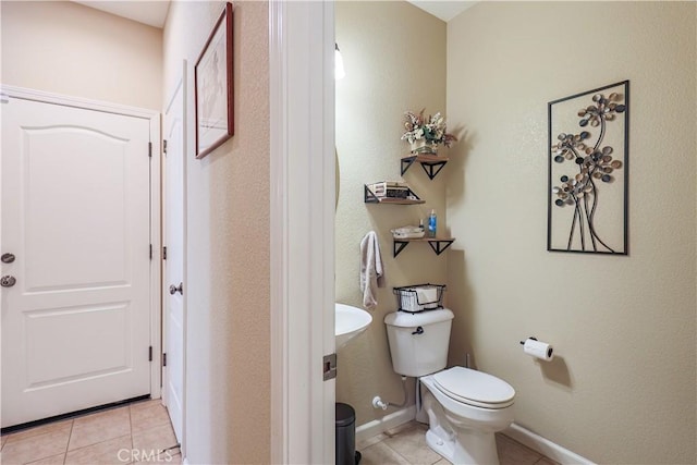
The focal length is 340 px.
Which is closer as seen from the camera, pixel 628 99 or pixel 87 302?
pixel 628 99

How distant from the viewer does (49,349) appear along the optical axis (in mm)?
2117

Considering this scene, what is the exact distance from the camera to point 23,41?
202 cm

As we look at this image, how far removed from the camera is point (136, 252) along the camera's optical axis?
7.79 feet

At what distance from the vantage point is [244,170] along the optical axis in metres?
0.96

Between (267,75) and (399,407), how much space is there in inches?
81.4

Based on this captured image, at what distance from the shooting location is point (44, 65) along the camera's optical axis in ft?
6.84

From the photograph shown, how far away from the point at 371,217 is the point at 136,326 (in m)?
1.81

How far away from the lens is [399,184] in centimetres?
197

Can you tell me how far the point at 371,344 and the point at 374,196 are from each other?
0.88m

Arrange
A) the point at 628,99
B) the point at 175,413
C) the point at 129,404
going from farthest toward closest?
the point at 129,404 → the point at 175,413 → the point at 628,99

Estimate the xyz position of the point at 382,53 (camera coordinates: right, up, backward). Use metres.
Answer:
(0.21, 1.09, -2.09)

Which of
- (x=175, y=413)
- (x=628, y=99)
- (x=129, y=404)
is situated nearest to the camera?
(x=628, y=99)

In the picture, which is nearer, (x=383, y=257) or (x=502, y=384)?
(x=502, y=384)

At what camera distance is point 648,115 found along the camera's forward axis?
1.51 metres

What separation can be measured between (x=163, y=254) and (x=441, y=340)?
1966mm

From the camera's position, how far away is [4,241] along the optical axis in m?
1.99

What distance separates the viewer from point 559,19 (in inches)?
71.6

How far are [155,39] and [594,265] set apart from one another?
3.11 metres

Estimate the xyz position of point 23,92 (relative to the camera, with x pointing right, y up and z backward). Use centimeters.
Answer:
(-192, 83, -202)

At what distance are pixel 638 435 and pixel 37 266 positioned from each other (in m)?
3.32

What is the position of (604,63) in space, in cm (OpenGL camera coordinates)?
(124, 82, -165)
